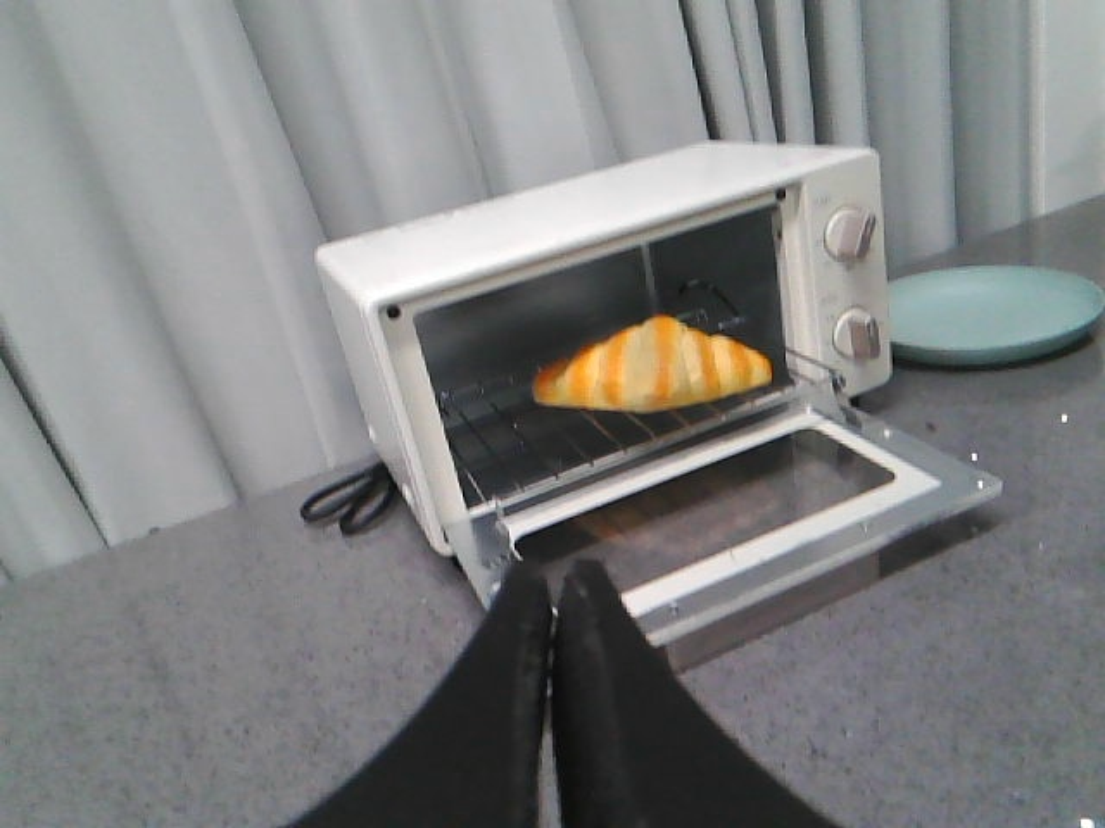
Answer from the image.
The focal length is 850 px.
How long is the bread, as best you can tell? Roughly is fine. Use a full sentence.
The longest visible dimension of the bread is 141 millimeters.
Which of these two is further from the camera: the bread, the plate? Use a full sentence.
Of the bread and the plate, the one sitting further away is the plate.
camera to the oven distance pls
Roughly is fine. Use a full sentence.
In this image, the depth of the oven is roughly 556 millimeters.
